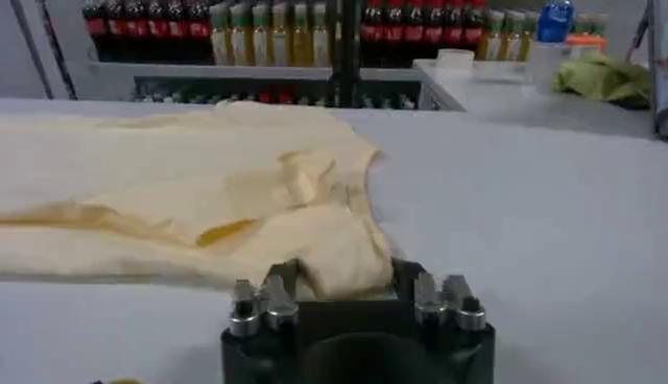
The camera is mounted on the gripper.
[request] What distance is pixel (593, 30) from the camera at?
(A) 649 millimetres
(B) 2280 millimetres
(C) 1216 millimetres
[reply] (C) 1216 millimetres
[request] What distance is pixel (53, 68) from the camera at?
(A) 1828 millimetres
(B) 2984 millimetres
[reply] (A) 1828 millimetres
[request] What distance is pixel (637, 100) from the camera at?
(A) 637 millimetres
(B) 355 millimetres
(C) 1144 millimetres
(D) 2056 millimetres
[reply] (A) 637 millimetres
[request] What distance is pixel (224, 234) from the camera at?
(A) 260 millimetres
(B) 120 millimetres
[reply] (A) 260 millimetres
